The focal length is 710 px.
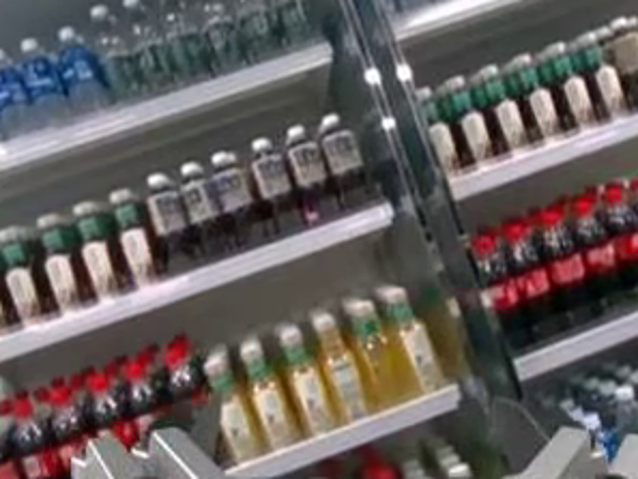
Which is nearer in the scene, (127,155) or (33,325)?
(33,325)

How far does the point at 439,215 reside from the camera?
123.8 centimetres

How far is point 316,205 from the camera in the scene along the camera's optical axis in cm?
136.7

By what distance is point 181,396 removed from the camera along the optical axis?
4.201 ft

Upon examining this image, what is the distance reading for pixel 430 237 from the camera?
1.242m

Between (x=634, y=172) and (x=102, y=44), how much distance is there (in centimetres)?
124.5

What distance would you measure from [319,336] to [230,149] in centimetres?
51.2

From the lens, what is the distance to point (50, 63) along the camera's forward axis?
1.381m

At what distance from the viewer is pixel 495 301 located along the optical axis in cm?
133.1

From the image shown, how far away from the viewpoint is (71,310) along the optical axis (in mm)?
1296

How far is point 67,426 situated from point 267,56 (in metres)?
0.787

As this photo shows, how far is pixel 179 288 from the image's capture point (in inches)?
50.78

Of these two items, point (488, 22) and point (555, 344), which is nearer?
point (555, 344)

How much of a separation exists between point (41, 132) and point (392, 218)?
2.280 ft

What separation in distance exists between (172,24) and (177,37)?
0.054 metres

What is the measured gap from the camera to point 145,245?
1302mm

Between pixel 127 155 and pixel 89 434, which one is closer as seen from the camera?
pixel 89 434

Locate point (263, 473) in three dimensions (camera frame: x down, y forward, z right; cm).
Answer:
(41.2, 124.6, -9.9)

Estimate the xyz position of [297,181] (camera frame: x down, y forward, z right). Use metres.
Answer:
(-0.110, 1.350, -0.041)

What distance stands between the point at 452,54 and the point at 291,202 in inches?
20.92

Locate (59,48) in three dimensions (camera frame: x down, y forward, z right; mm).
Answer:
(-402, 1486, -549)
